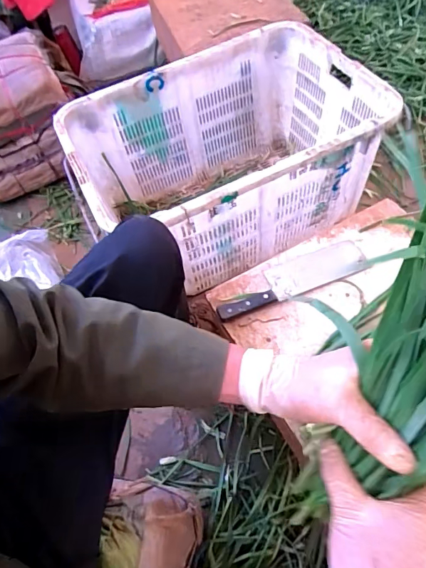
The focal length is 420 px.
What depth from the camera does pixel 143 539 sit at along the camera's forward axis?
0.57 m

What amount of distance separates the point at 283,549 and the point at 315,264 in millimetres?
525

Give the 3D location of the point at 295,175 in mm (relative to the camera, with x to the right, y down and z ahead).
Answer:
(178, -233, 891)

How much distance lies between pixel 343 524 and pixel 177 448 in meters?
0.64

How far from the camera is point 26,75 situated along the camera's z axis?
50.76 inches

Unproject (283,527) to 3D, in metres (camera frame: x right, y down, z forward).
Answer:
(0.132, 0.453, 0.772)

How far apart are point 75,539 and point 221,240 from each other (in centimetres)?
65.7

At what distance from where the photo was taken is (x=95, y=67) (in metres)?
1.62

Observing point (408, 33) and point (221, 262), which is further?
point (408, 33)

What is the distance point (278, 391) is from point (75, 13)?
1.94m

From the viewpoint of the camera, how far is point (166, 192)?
1336 millimetres

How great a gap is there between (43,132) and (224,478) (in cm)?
117.9

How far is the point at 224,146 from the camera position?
1.34m

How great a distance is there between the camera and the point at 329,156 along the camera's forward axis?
2.872ft

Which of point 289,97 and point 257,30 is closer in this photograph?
point 257,30

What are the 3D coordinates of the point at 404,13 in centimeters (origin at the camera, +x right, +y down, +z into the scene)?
(75.3, -106.3, 163.0)

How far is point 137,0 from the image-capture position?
5.277 feet

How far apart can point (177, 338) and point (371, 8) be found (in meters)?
1.82

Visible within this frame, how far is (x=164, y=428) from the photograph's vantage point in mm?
949

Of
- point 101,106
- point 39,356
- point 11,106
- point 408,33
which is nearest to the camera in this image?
point 39,356

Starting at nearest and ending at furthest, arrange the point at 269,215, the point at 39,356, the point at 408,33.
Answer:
the point at 39,356 → the point at 269,215 → the point at 408,33

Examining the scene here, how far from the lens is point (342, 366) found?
33.9 cm
